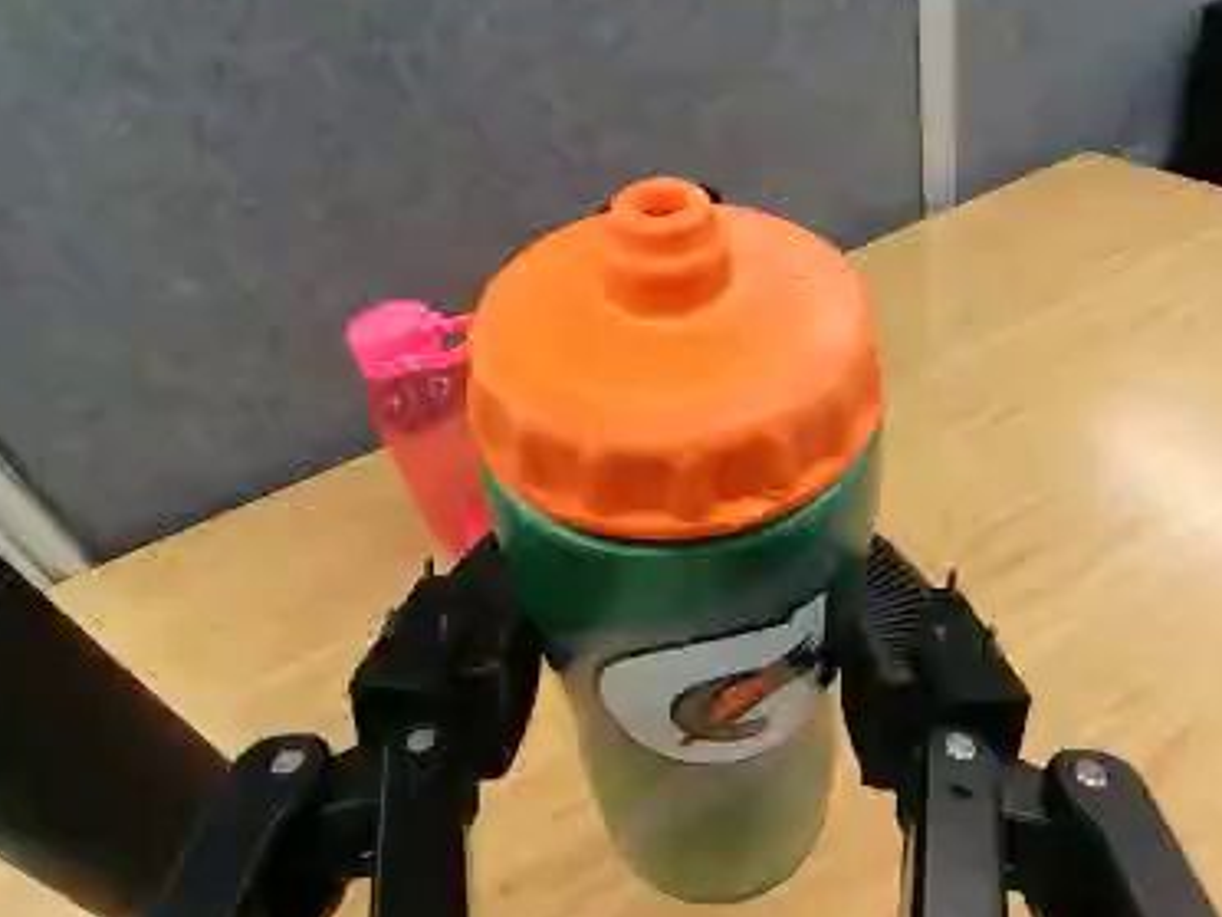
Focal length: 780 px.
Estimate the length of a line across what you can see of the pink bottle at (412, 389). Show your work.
Physical size ≈ 14.4 cm
Edge pixels: (404, 300), (425, 519)
Apparent size = √((425 - 404)² + (519 - 300)²) = 220 px
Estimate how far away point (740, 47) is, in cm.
65.6
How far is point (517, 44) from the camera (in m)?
0.58
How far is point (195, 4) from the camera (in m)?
0.49
